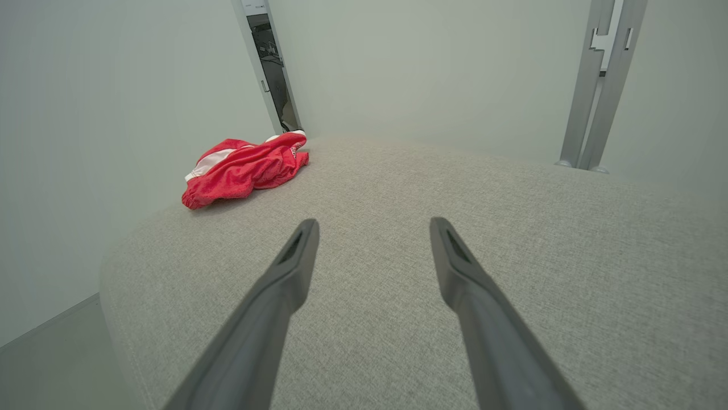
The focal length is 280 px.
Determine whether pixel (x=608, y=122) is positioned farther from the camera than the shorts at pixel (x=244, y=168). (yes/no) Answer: Yes.
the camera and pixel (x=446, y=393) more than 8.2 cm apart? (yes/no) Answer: Yes.
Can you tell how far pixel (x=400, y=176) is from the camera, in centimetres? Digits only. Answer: 39.3
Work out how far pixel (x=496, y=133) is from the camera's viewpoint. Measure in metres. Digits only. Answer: 0.710
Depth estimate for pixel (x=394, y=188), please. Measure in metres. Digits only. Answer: 0.366
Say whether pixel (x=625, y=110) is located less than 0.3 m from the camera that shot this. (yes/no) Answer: No.
